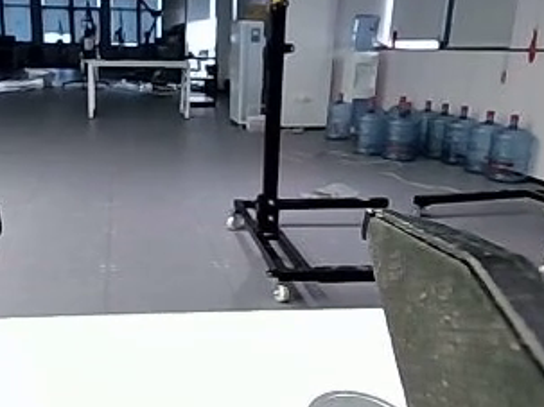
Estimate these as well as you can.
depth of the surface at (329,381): 35.3 centimeters
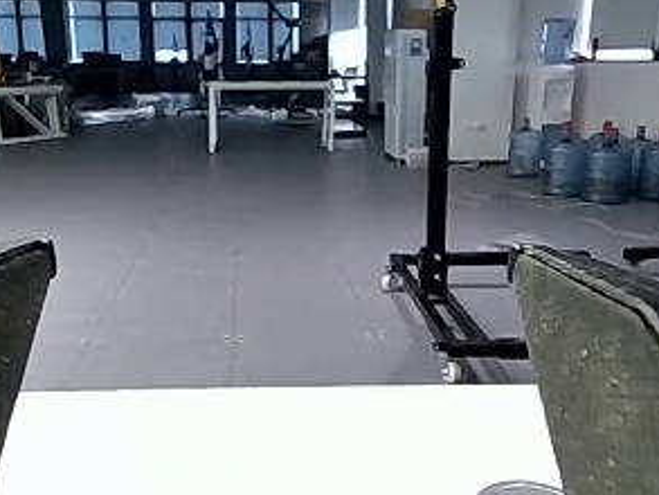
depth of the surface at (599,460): 7.5 centimeters
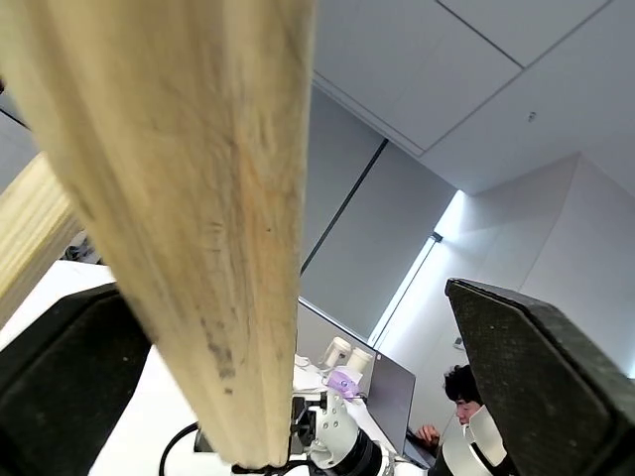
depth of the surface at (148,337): 7.6 centimeters
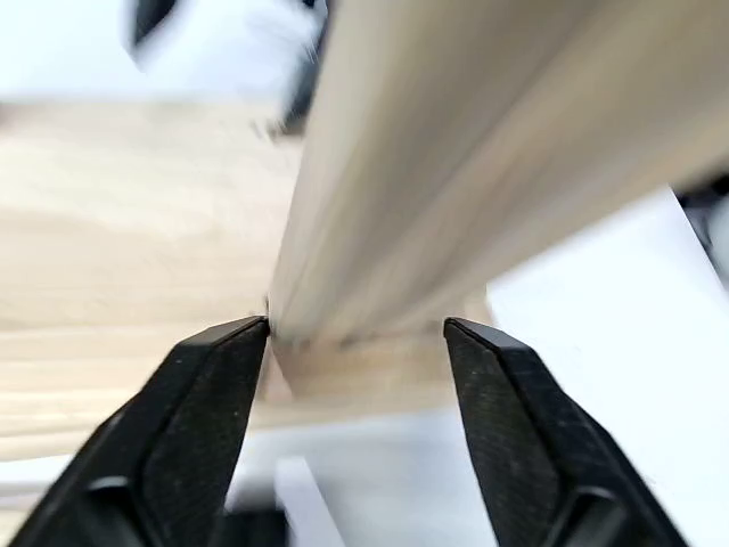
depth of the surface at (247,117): 17.5 centimeters
